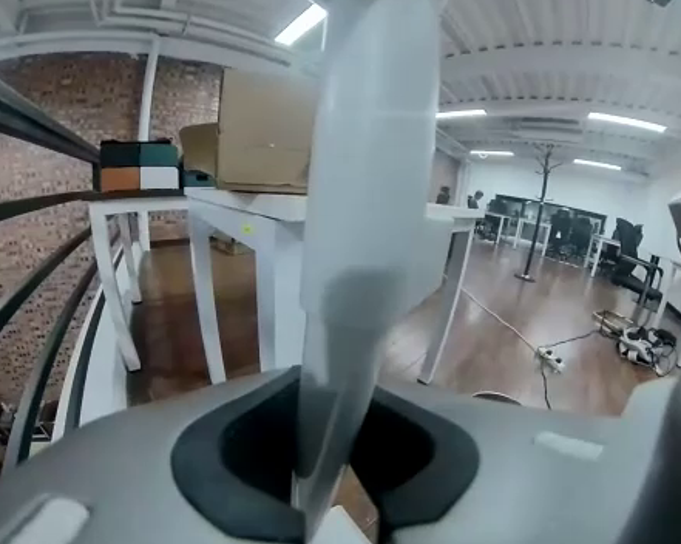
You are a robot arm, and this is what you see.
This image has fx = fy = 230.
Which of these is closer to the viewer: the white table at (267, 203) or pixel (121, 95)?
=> The white table at (267, 203)
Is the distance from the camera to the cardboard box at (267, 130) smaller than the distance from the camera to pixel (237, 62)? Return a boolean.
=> True
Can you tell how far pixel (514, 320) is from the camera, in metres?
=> 1.88 m
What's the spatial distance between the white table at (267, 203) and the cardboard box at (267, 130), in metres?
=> 0.08 m
